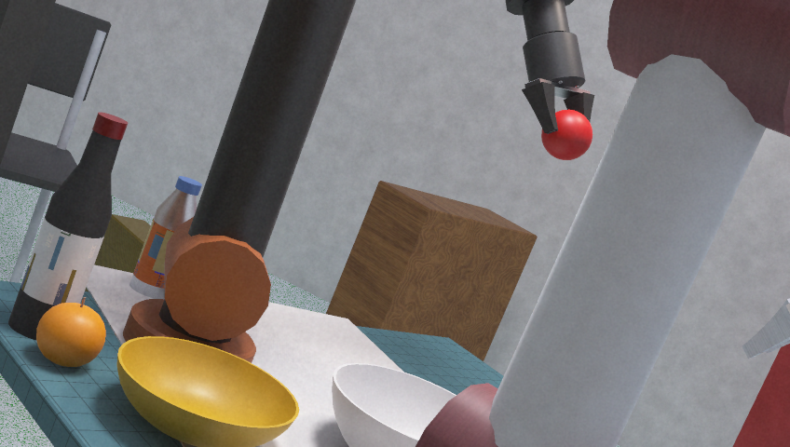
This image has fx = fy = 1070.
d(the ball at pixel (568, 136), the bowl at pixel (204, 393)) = 18.7 in
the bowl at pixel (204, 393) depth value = 41.6 in
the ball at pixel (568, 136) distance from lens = 45.9 in
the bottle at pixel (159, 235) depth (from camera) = 50.8 in
